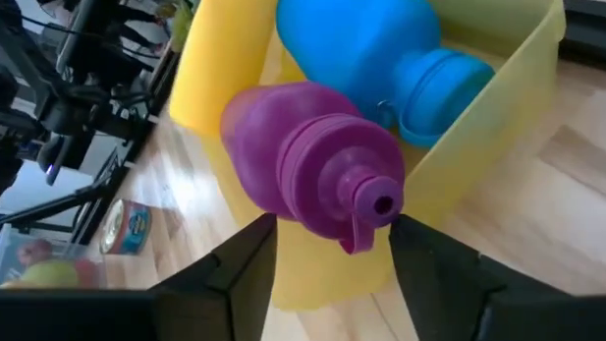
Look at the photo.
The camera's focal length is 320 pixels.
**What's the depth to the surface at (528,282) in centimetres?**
6.2

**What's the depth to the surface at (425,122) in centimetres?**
16.5

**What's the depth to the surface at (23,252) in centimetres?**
50.2

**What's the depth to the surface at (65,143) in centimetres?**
92.7

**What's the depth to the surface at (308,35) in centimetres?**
22.2

